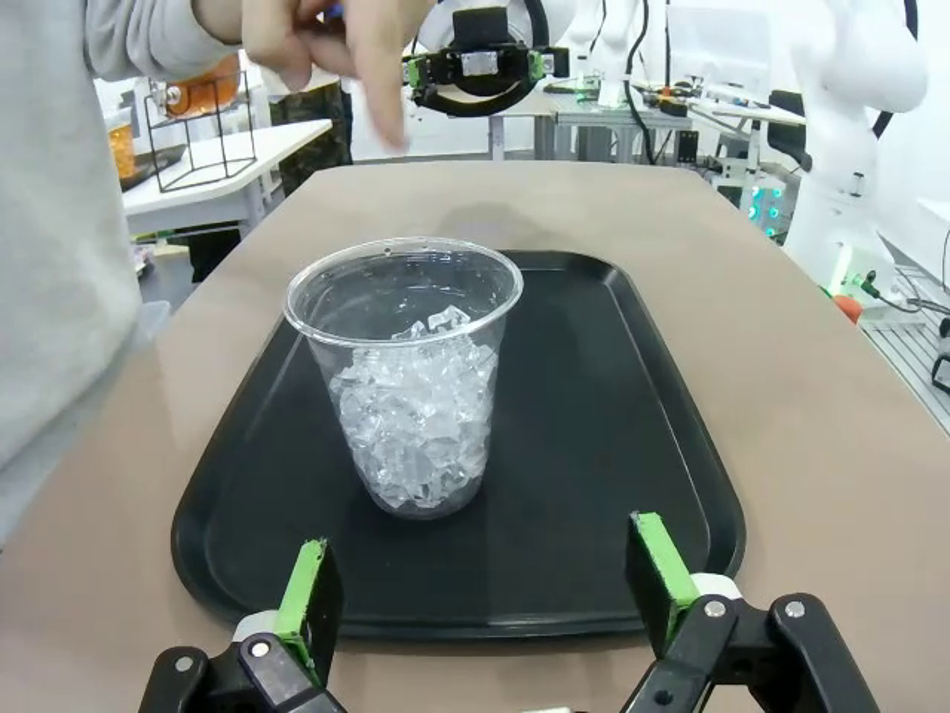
What's the end-to-end length of the tray cup seen at 401,318 (cm)?
=> My estimate is 11.2 cm.
In the real world, how wide is the tray cup seen at 401,318 (cm)?
=> Looks like 7.2 cm.
The tray cup seen at 401,318 — depth (cm)?
=> I'd say 23.2 cm.
